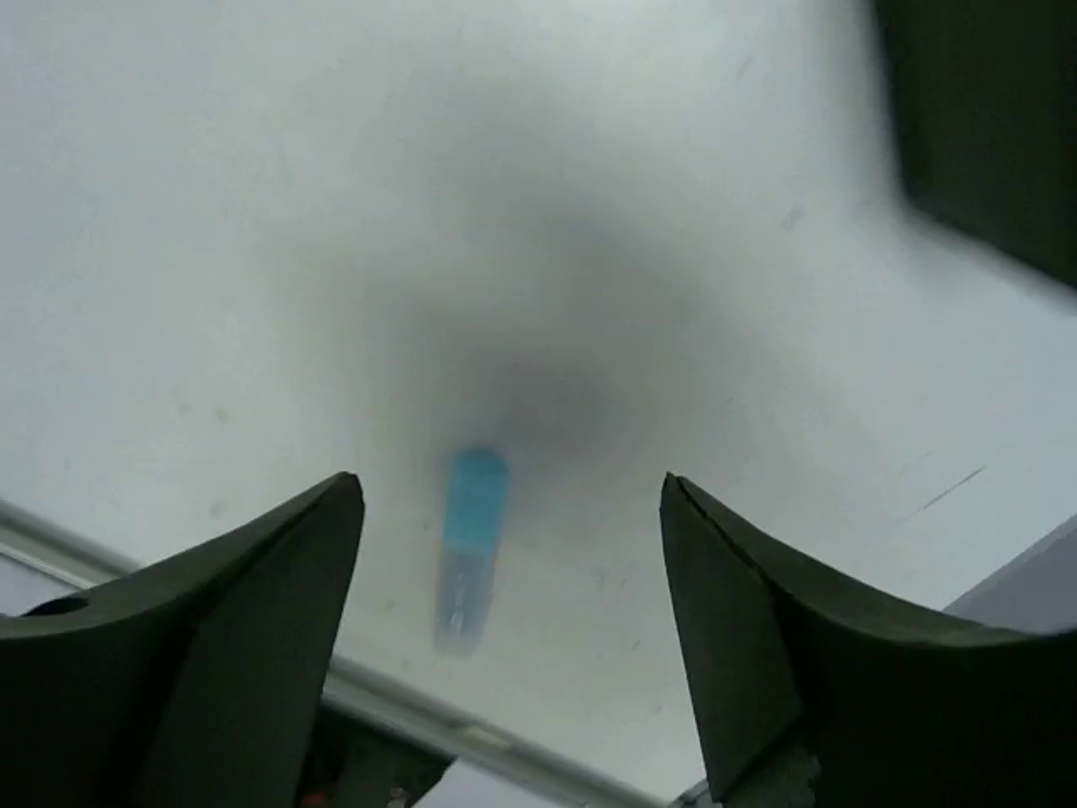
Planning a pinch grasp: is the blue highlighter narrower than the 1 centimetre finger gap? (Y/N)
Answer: N
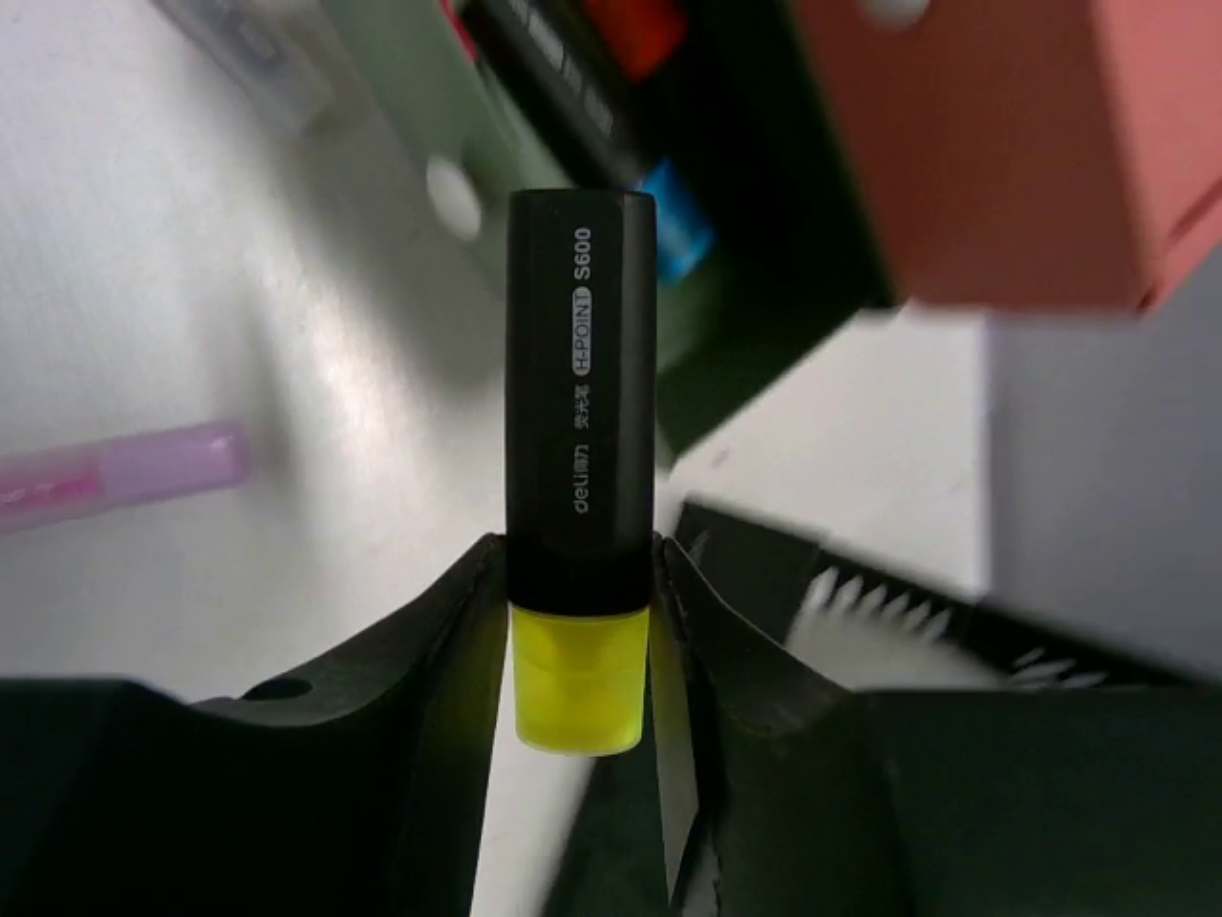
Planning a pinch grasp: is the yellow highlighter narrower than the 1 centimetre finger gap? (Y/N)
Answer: N
